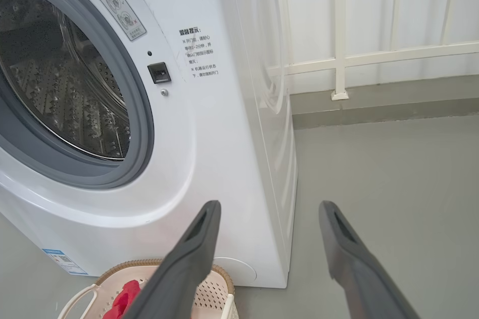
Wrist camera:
<question>To get the white washing machine @ (150, 123) to the printed notice @ (195, 38), which way does it have to go in the frame: down or up?</question>
<answer>up</answer>
<question>Assess: is the printed notice @ (195, 38) too wide for a finger spread of 2 in? Yes or no?</question>
<answer>no</answer>
